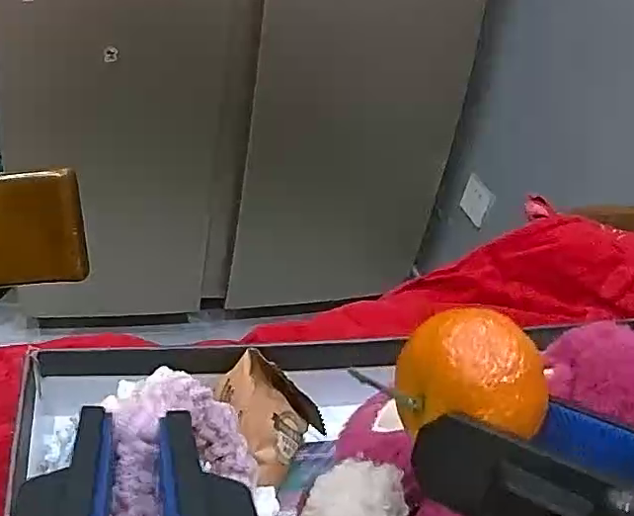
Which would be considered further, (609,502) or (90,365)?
(90,365)

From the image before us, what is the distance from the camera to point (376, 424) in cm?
21.7

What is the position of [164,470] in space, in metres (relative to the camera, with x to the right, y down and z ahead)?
(-0.025, 0.036, 0.097)

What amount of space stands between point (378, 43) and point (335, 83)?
0.111m

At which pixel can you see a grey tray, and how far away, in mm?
(29,422), 189 mm

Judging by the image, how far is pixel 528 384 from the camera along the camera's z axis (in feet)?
0.417

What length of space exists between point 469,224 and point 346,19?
0.541 meters

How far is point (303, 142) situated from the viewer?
112.1 centimetres

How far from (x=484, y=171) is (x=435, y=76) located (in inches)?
9.37

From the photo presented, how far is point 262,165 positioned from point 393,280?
481 millimetres

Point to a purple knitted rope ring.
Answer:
[134,484]

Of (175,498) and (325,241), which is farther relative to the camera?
(325,241)

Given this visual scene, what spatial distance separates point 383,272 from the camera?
1410 mm

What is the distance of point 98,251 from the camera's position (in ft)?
3.688

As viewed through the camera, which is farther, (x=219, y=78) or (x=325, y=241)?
(x=325, y=241)

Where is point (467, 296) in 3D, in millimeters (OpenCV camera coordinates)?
(90, 22, 350)

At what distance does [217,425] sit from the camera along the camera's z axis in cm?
13.9

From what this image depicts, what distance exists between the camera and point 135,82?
36.96 inches

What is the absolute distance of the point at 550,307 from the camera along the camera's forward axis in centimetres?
34.8
